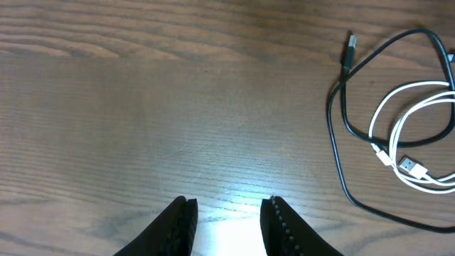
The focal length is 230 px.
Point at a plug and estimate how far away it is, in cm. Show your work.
Location: (413, 167)
Edge pixels: (401, 161), (425, 175)
Size in pixels = sqrt((425 - 401)^2 + (175 - 161)^2) = 28 px
Actual size ≈ 3.0 cm
Distance from the camera = focal length * actual size / size in pixels = 230 * 3.0 / 28 = 24.6 cm
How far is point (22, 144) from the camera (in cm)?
28.6
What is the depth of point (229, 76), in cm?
26.2
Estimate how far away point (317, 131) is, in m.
0.26
